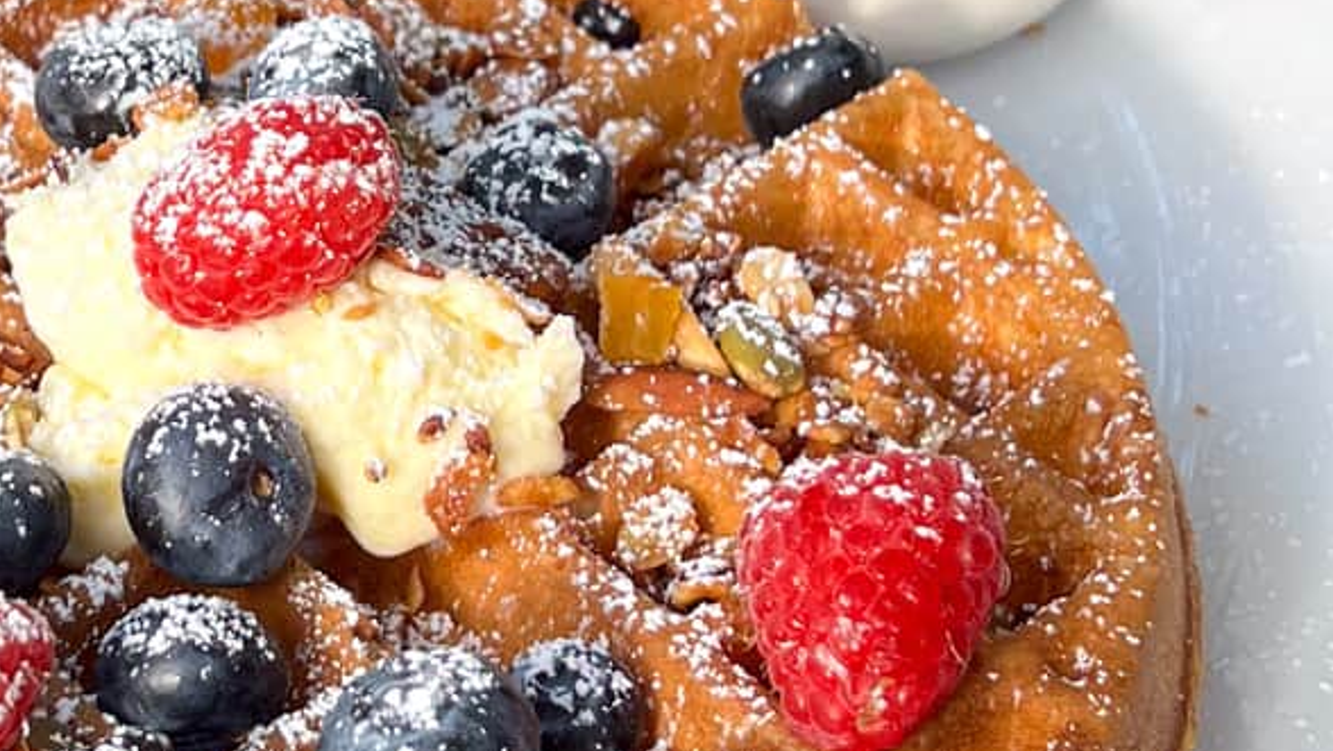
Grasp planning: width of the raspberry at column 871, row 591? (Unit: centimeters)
2.3
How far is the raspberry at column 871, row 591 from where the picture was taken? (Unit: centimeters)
40.7
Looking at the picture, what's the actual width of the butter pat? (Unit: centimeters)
5.1
